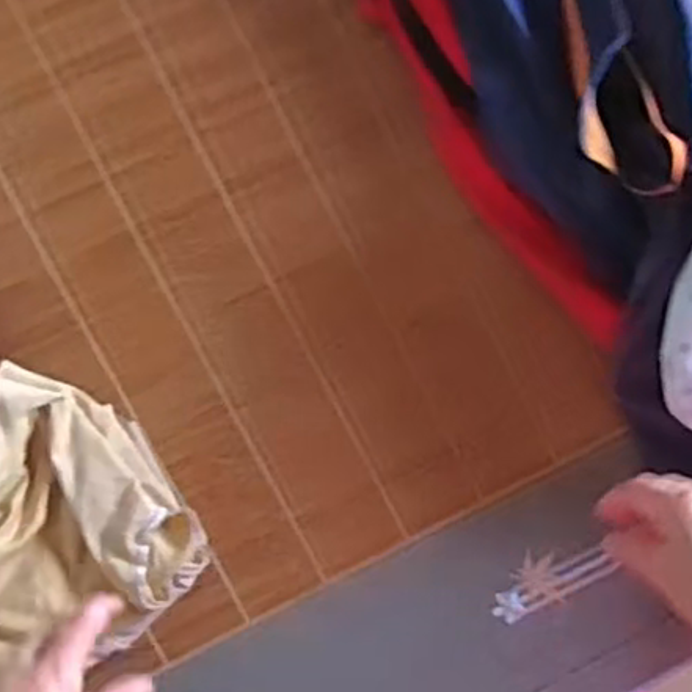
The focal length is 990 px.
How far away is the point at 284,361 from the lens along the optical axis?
2.284 feet

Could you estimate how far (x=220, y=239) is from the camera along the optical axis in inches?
27.69

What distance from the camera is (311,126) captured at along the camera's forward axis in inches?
27.74

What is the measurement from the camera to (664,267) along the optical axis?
60.1 cm

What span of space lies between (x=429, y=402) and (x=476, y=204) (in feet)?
0.46

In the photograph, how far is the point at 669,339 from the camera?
1.987 feet

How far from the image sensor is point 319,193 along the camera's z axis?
27.61 inches

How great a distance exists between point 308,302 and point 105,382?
14.8 cm

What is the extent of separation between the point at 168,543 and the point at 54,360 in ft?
0.48

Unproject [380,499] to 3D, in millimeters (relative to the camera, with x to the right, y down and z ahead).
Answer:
(25, 109, 700)

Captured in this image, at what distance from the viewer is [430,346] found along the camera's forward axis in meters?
0.70

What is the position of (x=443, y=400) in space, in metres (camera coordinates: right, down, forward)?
(0.070, 0.039, 0.703)

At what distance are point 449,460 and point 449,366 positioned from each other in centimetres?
6.8

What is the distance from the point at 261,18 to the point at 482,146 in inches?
6.78

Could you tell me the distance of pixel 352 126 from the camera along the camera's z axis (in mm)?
702

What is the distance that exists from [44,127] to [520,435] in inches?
14.91

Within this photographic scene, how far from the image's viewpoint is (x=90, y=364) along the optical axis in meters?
0.71

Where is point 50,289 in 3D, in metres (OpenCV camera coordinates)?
(-0.192, -0.035, 0.710)
